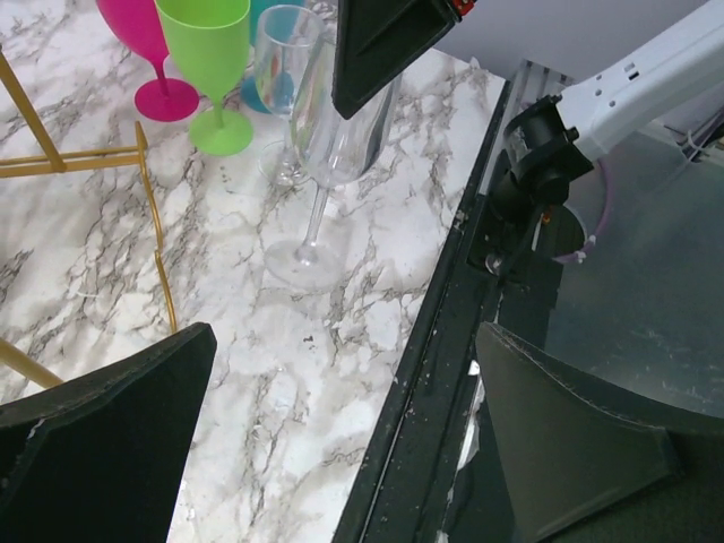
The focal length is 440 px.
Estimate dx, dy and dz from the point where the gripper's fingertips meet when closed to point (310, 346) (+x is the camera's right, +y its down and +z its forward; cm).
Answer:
(-4.8, 5.0, 29.1)

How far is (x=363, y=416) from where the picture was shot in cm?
41.9

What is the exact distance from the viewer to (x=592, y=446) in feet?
0.25

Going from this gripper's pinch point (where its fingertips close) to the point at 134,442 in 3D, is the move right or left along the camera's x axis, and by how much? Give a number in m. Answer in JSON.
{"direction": "left", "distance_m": 0.044}

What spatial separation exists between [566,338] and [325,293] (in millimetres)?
274

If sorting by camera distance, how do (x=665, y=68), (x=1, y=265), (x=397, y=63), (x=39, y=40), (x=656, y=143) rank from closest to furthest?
(x=397, y=63) < (x=665, y=68) < (x=1, y=265) < (x=39, y=40) < (x=656, y=143)

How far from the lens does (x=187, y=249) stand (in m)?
0.46

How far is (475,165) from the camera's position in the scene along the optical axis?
0.59 metres

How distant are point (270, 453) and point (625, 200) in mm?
563

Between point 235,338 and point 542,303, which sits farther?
point 542,303

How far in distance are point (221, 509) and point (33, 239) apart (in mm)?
321

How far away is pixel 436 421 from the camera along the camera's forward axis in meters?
0.43

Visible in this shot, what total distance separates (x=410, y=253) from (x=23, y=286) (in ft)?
1.28

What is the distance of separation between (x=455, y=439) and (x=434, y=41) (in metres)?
0.34

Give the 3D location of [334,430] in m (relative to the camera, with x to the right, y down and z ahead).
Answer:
(-0.029, 0.141, 0.408)

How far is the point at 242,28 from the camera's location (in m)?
0.40

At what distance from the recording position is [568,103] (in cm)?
42.7

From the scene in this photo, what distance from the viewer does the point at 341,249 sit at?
0.50 m

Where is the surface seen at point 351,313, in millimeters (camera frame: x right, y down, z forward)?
(-15, 38, 464)

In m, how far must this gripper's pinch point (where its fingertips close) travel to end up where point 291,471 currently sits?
0.29

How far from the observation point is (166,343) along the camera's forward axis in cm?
12.2

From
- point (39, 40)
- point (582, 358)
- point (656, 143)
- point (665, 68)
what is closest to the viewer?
point (665, 68)

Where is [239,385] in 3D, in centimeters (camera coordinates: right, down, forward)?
(-11.7, 10.0, 41.0)

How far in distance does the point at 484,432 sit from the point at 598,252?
0.948 feet

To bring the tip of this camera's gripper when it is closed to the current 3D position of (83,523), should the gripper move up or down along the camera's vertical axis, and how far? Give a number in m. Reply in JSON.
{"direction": "down", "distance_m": 0.026}

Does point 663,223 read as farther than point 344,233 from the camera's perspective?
Yes

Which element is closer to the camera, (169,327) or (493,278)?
(169,327)
